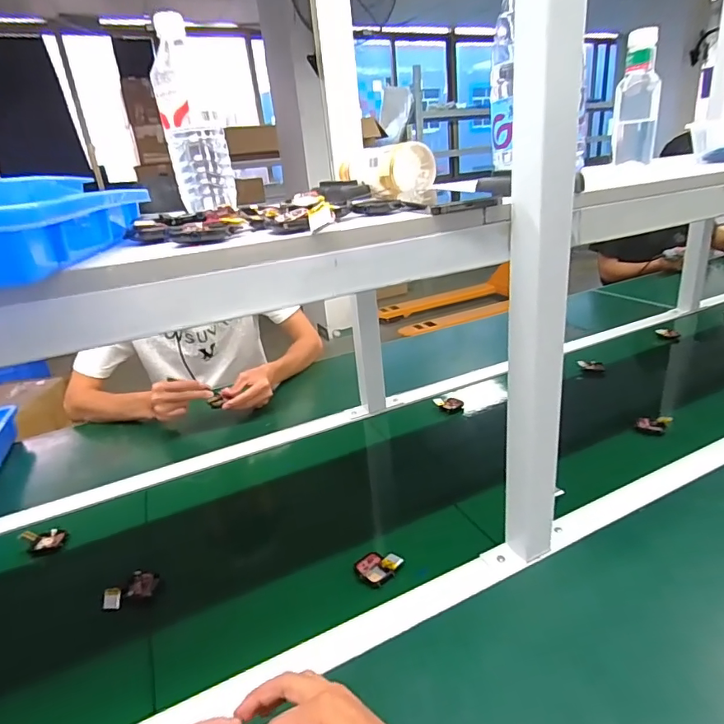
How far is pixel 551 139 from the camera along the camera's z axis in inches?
15.26

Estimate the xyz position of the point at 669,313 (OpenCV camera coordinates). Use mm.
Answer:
(803, -128, 1214)

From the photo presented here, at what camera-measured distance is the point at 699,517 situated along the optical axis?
60.0 centimetres

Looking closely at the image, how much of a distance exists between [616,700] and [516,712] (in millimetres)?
86

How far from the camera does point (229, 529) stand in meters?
1.197

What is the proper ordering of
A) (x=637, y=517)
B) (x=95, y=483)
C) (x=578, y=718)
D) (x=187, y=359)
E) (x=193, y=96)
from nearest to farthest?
(x=578, y=718), (x=193, y=96), (x=637, y=517), (x=95, y=483), (x=187, y=359)

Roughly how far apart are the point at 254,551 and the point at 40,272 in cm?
107.5

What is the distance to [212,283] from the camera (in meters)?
0.358

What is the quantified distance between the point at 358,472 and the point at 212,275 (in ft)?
3.168

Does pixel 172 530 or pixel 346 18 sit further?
pixel 172 530

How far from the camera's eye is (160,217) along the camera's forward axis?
0.425 m

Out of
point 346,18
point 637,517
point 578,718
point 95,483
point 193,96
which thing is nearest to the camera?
point 578,718

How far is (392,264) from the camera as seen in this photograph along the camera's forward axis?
0.410 m

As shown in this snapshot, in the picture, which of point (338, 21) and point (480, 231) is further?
point (338, 21)

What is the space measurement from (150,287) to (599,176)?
31.38 inches

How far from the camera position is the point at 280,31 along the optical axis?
2.420 meters

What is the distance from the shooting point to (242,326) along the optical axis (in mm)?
1159

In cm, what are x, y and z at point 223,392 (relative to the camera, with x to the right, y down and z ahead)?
(-27.1, 5.9, 93.3)

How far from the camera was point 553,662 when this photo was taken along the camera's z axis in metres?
0.450

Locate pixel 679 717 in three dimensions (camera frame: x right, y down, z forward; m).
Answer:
(0.269, 0.300, 0.400)

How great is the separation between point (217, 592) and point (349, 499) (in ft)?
1.284

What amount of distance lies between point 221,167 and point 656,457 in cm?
79.6

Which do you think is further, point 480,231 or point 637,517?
point 637,517
